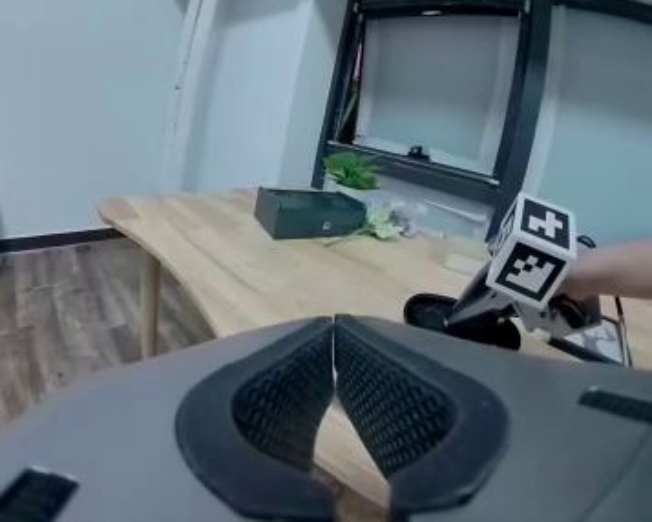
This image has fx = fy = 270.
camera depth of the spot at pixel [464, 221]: 1101 millimeters
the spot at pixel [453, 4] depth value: 775 millimeters
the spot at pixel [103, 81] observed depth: 1129 millimeters
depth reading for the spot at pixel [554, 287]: 221 millimeters
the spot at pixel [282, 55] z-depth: 1045 millimeters
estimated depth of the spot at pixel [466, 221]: 1096 millimeters
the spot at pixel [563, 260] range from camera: 204 millimeters
